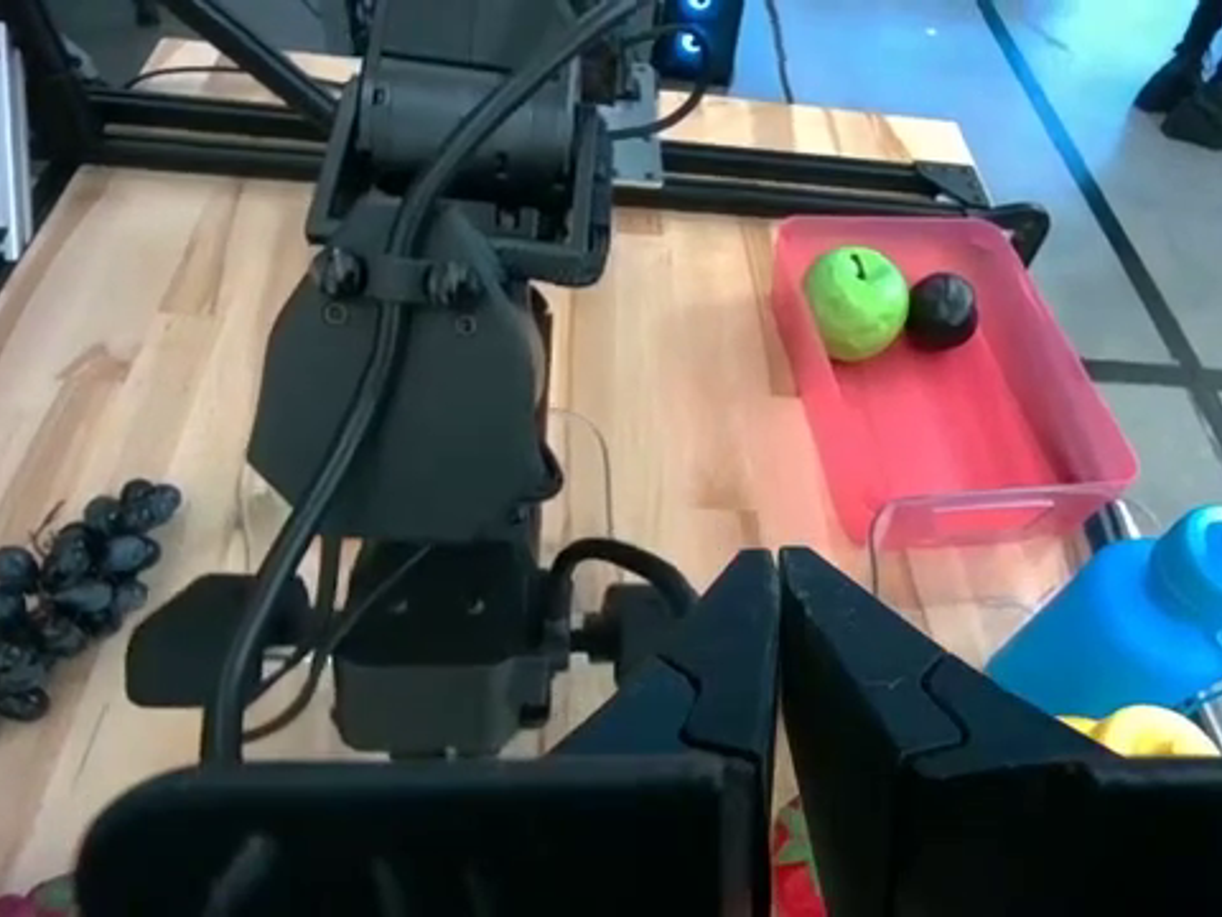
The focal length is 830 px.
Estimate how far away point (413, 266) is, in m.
0.177
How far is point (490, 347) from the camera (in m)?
0.183
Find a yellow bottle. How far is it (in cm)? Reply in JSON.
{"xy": [1144, 729], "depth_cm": 28.0}
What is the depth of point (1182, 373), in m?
2.004
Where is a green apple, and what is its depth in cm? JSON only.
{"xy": [856, 289], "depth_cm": 57.1}
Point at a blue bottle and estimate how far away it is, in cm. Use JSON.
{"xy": [1139, 638], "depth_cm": 36.1}
